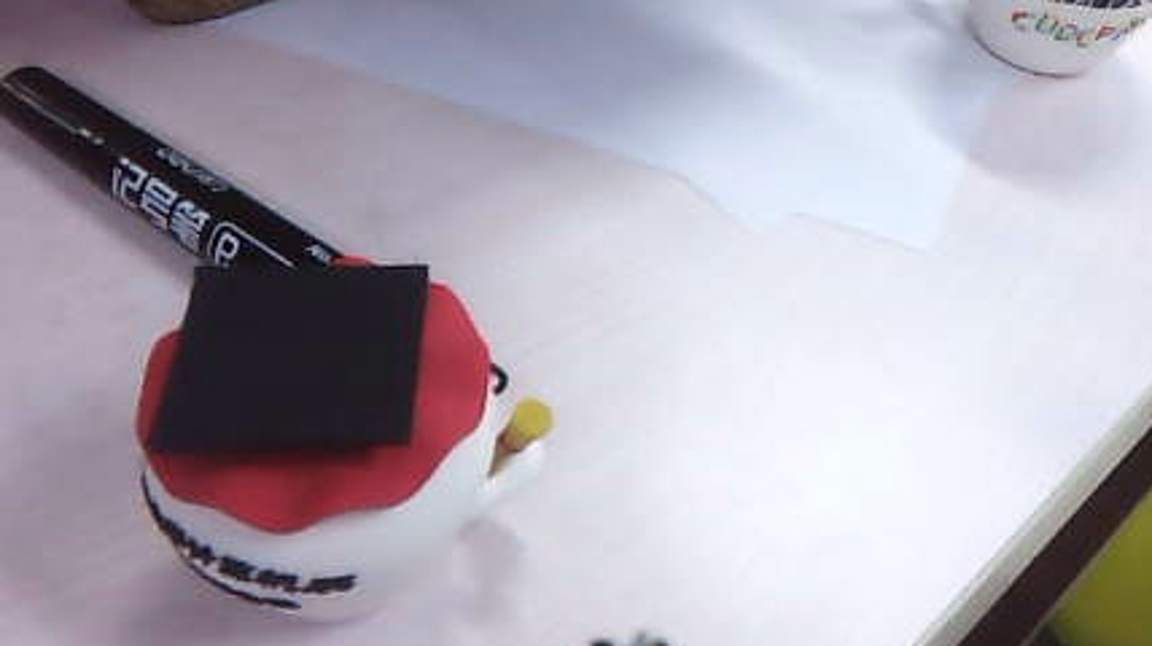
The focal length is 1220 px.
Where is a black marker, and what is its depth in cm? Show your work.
Pixel: (213, 219)
Edge pixels: (140, 214), (179, 153)
Size in pixels = √((179 − 140)² + (214 − 153)²) = 72 px
Real size ≈ 1.5 cm
Depth = focal length × real size / size in pixels = 1220 × 1.5 / 72 = 25.4 cm
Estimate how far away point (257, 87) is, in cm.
31.4
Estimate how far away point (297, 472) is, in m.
0.173
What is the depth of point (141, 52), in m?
0.320
